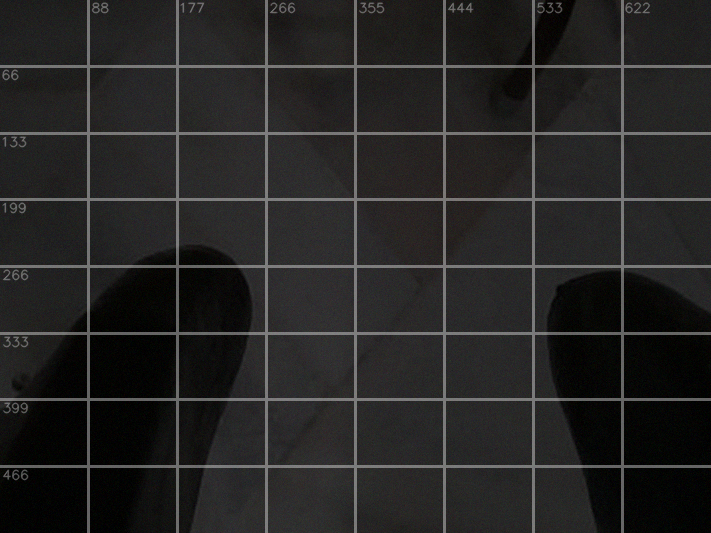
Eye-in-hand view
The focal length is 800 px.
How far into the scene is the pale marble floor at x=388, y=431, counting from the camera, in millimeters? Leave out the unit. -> 659
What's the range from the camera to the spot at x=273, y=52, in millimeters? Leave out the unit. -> 630
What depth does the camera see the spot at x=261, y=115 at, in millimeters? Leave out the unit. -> 630
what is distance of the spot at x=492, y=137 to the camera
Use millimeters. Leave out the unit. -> 667
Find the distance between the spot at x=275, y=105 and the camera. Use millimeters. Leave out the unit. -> 632
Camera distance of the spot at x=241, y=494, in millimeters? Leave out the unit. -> 638
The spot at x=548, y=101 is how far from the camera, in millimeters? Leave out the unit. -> 675
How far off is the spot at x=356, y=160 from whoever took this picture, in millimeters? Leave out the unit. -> 646
